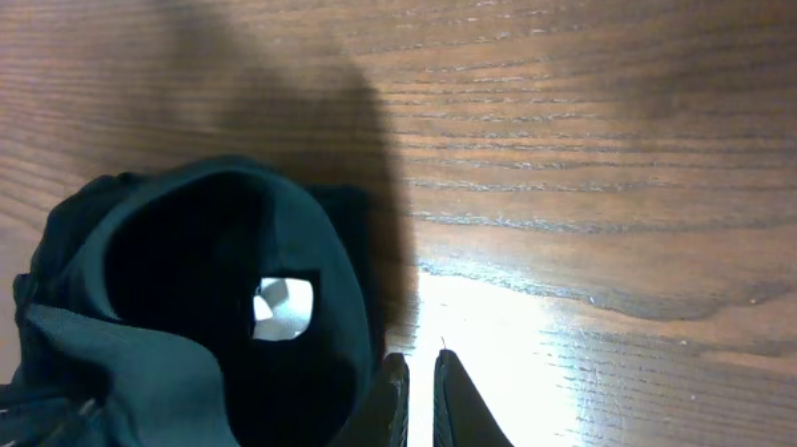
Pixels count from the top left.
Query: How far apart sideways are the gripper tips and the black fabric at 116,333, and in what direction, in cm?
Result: 13.2 cm to the left
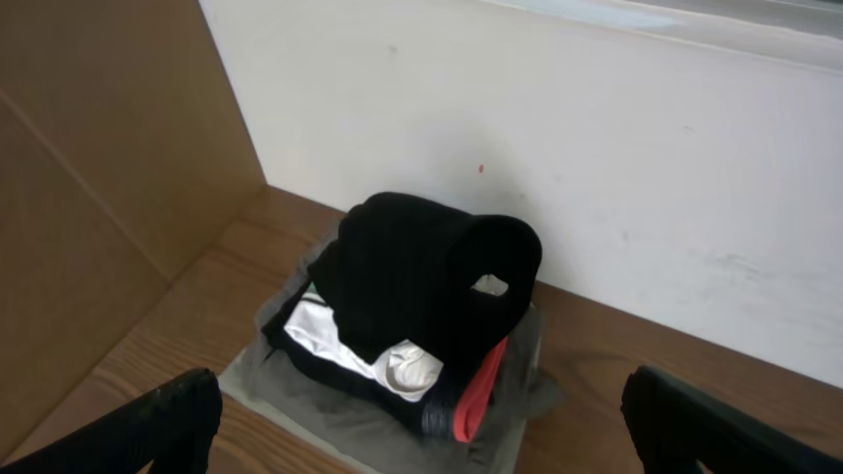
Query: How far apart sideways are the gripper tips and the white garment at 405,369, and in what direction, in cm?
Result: 2.1 cm to the left
